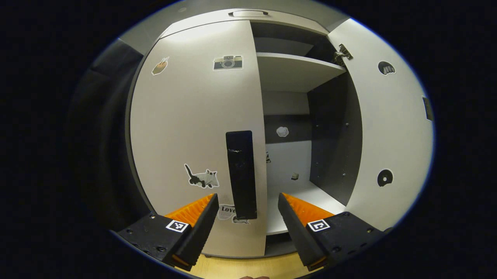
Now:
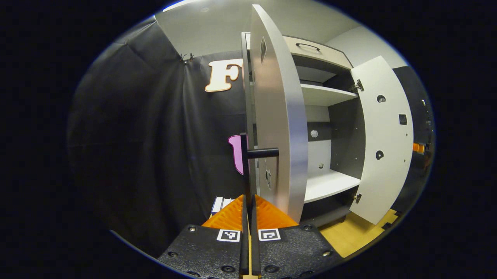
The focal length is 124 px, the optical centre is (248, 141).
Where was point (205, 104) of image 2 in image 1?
hidden
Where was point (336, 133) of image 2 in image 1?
[317, 132]
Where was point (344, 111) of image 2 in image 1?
[328, 97]
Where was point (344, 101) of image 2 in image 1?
[327, 81]
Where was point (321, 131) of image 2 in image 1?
[295, 128]
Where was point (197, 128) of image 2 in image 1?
hidden
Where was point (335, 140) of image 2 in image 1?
[316, 142]
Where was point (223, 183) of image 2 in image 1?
hidden
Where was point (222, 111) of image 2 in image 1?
hidden
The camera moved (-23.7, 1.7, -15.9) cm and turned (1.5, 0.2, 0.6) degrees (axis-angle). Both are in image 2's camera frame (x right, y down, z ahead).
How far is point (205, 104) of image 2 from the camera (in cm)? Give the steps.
Match in image 1: hidden, so can't triangulate
Depth: about 74.0 cm
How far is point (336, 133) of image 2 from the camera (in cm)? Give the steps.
Match in image 1: (317, 132)
Lens distortion: too large to triangulate
Depth: about 58.2 cm
